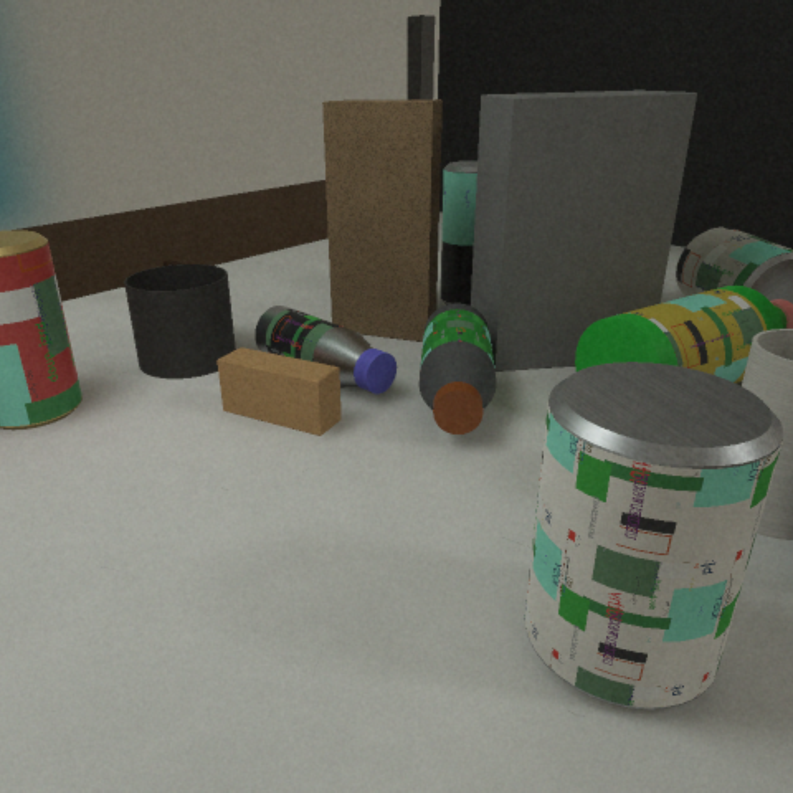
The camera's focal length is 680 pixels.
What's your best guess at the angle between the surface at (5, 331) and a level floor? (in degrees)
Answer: 90 deg.
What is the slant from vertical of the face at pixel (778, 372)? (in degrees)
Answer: 0 deg.
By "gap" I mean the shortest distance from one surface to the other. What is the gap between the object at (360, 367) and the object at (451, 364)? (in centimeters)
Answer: 1.7 cm.
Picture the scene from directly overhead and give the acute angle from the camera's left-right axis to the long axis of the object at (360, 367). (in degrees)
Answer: 45 deg.
